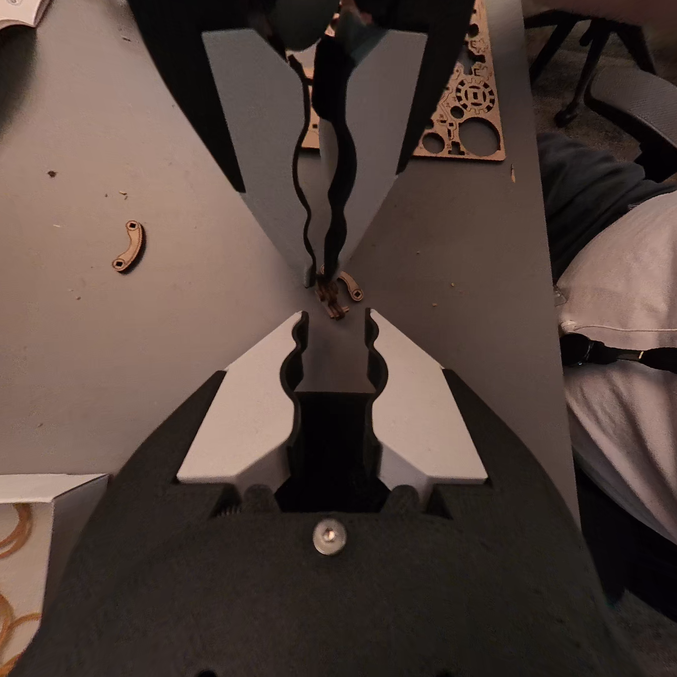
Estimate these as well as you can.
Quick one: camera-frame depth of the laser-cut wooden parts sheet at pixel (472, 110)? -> Its depth is about 7.9 in.
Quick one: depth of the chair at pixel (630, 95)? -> Its depth is about 14.6 in.
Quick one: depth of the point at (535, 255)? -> Its depth is about 7.6 in.
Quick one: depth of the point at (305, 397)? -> Its depth is about 6.2 in.
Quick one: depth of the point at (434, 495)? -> Its depth is about 2.4 in.
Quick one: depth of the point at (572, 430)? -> Its depth is about 10.8 in.
